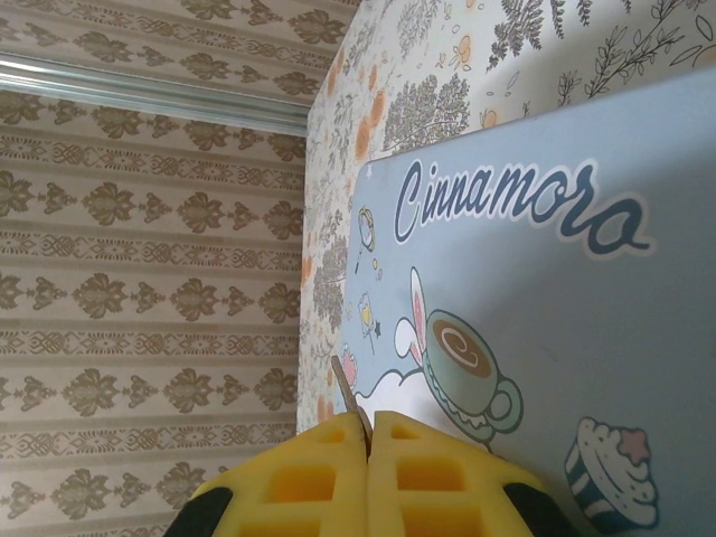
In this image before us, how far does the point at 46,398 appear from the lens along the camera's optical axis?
2.027ft

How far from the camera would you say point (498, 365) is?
88mm

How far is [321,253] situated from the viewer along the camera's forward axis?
548 millimetres

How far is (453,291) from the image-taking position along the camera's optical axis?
10.4 cm

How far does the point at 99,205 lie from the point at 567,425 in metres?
0.751

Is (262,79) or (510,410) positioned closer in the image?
(510,410)

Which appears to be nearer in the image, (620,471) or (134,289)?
(620,471)

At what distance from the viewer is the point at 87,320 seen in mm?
646

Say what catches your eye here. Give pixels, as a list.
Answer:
- thin dark key (344,382)

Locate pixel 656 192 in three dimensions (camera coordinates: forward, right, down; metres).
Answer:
(0.061, 0.041, -0.011)

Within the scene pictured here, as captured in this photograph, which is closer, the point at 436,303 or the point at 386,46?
the point at 436,303

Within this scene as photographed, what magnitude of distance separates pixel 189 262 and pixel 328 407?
36.7 centimetres

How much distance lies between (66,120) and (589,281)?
807mm

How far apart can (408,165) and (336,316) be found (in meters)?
0.353

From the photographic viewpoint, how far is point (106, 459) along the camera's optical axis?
633 millimetres

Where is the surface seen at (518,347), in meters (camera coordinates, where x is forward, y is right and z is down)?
(0.083, 0.030, 0.015)

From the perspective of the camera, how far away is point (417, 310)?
4.70 inches

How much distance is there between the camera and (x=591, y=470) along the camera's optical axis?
67 millimetres
